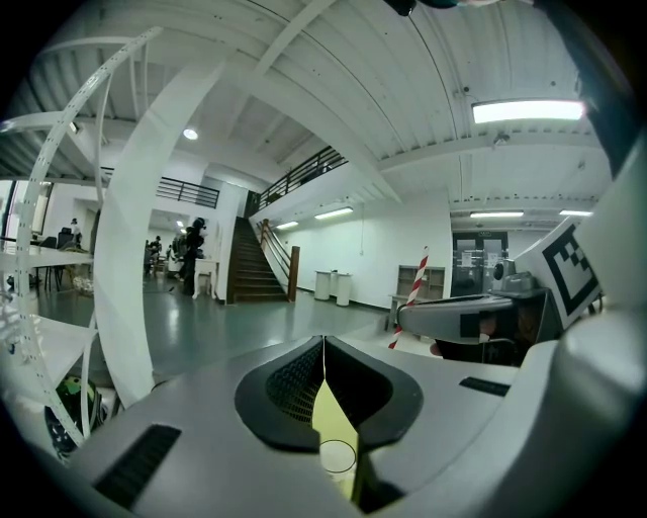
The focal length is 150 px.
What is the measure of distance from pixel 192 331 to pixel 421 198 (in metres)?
4.29

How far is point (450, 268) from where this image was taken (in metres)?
2.35

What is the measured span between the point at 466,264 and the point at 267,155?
8501 mm

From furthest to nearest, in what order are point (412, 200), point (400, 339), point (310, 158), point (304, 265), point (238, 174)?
1. point (238, 174)
2. point (304, 265)
3. point (310, 158)
4. point (412, 200)
5. point (400, 339)

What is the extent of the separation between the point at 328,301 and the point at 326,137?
10.948ft

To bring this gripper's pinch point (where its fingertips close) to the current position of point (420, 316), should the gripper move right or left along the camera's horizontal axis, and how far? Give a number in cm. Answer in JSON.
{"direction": "right", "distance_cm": 8.2}

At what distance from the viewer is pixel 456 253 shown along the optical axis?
4060 mm

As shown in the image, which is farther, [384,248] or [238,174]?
[238,174]

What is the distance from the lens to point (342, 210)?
3.46m

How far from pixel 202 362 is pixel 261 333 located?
2.597 ft

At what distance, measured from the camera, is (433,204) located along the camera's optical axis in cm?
259.4

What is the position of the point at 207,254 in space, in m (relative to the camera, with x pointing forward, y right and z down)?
(3.099, -2.694, -0.163)

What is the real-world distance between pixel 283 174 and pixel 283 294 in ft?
18.99

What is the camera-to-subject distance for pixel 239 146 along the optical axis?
4.95 metres

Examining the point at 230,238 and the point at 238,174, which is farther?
the point at 238,174

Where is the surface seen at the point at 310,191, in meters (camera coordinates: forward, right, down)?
(3.312, -0.280, -1.587)

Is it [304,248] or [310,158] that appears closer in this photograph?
[310,158]

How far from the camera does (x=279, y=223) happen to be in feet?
17.47

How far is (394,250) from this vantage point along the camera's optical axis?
3.08 metres

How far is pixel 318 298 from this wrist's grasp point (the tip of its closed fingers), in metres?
3.92

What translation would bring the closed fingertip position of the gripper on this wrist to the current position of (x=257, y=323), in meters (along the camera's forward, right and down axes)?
(1.812, -0.906, 0.792)

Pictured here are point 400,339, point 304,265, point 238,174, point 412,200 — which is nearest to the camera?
point 400,339

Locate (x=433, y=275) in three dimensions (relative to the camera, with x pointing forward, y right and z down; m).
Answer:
(2.485, 2.033, 0.265)

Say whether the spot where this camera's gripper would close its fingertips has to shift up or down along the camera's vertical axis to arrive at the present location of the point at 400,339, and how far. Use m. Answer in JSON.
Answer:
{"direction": "down", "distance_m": 1.296}

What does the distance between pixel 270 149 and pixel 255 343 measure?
6.77 meters

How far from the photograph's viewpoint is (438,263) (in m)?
2.48

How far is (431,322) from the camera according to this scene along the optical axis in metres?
0.12
